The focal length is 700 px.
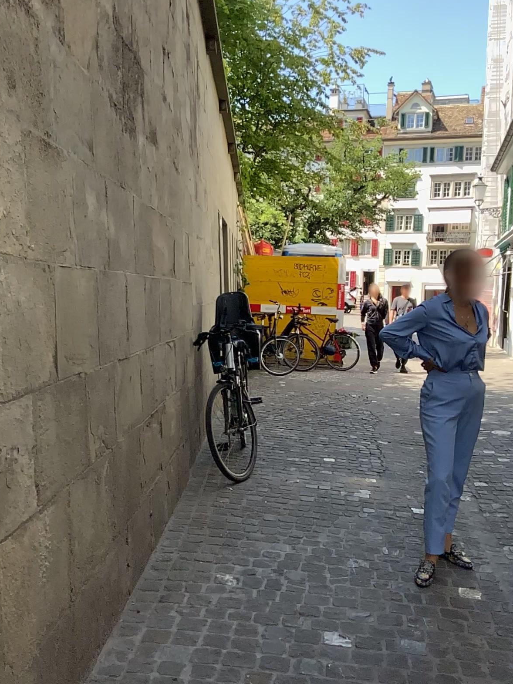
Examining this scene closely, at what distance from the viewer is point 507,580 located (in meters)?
3.30

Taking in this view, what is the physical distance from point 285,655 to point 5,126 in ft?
6.45

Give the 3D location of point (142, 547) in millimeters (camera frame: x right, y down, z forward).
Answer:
(-528, 952, 3224)

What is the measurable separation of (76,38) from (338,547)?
263 centimetres

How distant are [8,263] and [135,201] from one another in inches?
60.5

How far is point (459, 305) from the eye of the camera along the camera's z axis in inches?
134

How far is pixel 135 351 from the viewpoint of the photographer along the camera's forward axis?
123 inches

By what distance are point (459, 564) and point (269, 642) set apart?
1287 mm

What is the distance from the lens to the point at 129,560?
298 centimetres

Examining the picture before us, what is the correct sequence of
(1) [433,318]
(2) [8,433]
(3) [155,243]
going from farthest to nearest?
(3) [155,243] > (1) [433,318] > (2) [8,433]

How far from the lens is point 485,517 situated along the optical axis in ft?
13.9

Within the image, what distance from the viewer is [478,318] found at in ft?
11.3

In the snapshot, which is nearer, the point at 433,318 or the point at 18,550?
the point at 18,550

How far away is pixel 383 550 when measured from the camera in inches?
141

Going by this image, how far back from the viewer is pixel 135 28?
3.26 m

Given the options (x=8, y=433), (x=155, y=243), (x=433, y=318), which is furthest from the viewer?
(x=155, y=243)

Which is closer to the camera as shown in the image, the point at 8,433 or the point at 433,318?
the point at 8,433

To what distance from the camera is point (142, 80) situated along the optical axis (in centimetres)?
337

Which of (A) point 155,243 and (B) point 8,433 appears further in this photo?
(A) point 155,243

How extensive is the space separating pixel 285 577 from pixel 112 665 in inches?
39.8

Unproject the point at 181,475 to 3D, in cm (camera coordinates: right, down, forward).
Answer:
(-49, 88, 458)

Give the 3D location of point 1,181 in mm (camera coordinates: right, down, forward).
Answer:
(-604, -380, 1670)

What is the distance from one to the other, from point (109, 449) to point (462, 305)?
1834 mm
